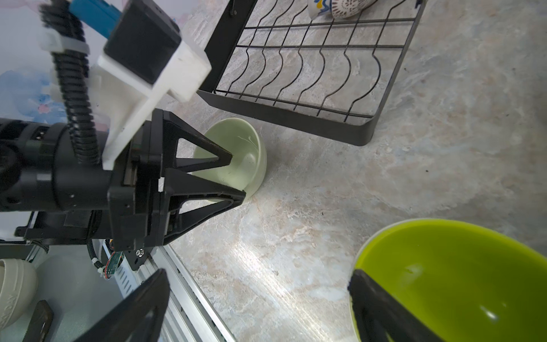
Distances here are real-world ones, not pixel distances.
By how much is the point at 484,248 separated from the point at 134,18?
0.787 ft

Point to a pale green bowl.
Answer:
[240, 160]

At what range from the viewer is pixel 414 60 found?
244 millimetres

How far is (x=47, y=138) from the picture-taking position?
0.390ft

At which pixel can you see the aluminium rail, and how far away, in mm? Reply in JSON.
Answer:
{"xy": [183, 284], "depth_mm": 314}

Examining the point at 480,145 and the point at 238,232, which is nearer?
the point at 480,145

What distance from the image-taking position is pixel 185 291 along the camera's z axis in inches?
12.14

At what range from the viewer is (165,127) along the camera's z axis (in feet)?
0.59

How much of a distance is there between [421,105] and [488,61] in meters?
0.07

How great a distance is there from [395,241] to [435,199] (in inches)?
3.75

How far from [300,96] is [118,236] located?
0.28 meters

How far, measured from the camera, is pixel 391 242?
14.9 cm

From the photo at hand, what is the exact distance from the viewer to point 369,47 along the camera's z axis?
0.890 feet

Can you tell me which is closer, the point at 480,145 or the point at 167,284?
the point at 167,284

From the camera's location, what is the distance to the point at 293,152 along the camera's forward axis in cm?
28.9

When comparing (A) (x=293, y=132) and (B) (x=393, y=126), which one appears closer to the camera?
(B) (x=393, y=126)

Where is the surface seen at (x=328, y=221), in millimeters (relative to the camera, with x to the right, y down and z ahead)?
(85, 60, 241)

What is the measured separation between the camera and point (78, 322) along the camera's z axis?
401 millimetres

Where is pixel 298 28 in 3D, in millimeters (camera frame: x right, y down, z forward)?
(67, -236, 341)

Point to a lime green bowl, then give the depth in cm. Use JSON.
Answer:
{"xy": [458, 276], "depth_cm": 14.9}
